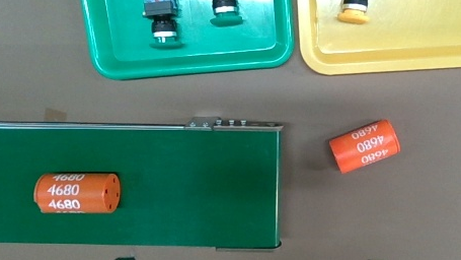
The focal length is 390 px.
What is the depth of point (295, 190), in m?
0.55
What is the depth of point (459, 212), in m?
0.55
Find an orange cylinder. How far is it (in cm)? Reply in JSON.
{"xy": [364, 146], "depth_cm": 49.0}
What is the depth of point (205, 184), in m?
0.47
